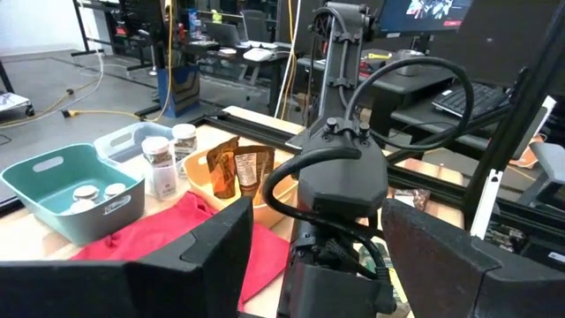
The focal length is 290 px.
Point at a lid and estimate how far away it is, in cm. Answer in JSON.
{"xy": [155, 144], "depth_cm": 52.2}
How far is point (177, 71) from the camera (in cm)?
284.0
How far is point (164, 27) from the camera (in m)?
2.225
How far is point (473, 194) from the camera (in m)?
0.573
